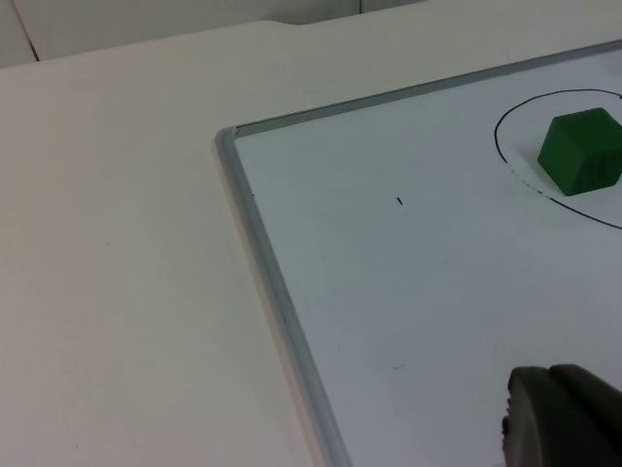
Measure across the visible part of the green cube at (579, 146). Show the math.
Real size ≈ 6.7 cm
Edge pixels: (573, 113), (589, 190)
Size in the image = √((589 - 573)² + (190 - 113)²) = 79 px
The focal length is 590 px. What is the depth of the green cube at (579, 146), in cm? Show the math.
Depth = focal length · real size / size in the image = 590 · 6.7 / 79 = 50.0 cm
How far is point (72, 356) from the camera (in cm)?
42.9
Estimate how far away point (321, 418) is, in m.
0.39
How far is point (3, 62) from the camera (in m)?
0.69
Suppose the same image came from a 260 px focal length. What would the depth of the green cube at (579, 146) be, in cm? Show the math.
Depth = focal length · real size / size in the image = 260 · 6.7 / 79 = 22.1 cm
